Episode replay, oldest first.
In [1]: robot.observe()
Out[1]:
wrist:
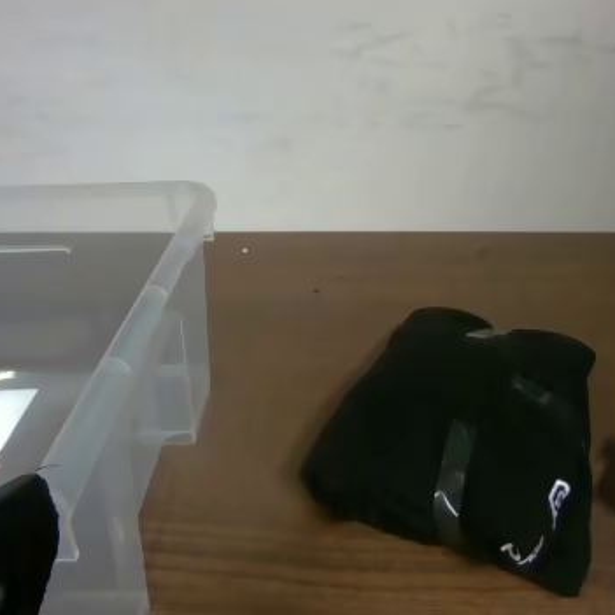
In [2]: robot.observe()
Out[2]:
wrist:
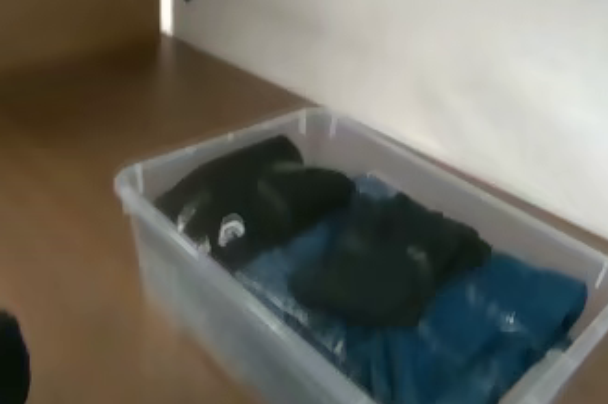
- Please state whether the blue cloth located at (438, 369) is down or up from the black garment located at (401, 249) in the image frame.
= down
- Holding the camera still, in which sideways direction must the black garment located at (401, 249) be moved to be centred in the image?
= left
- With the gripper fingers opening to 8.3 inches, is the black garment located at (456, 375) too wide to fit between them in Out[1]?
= No.
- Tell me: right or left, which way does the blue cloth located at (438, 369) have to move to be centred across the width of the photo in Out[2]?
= left
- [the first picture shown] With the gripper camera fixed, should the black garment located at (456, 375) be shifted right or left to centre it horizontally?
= left
